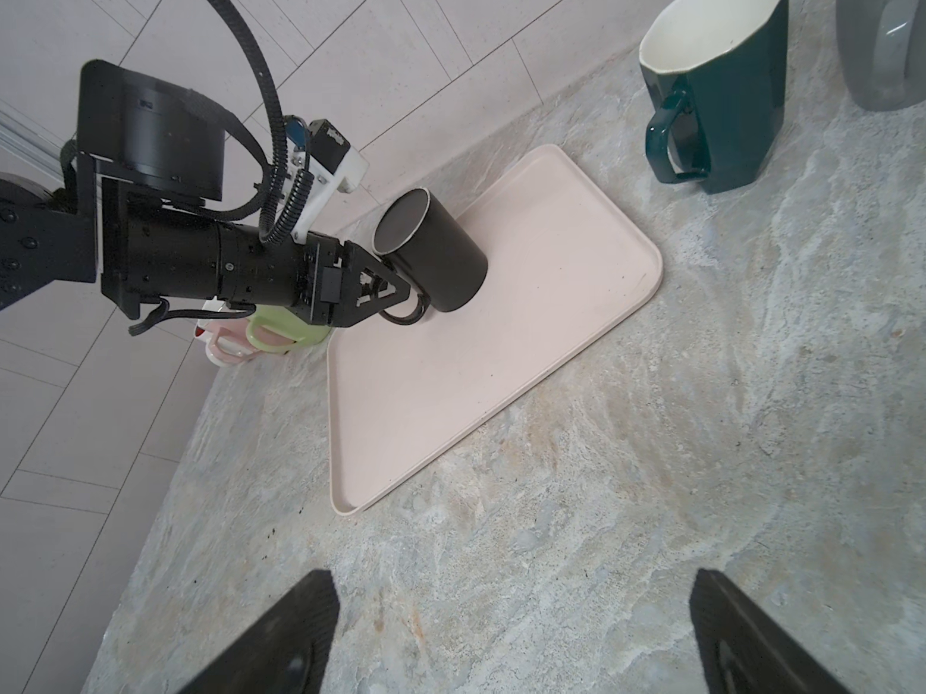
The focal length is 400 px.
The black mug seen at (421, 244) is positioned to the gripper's left.
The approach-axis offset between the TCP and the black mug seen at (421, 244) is 33.4 centimeters.
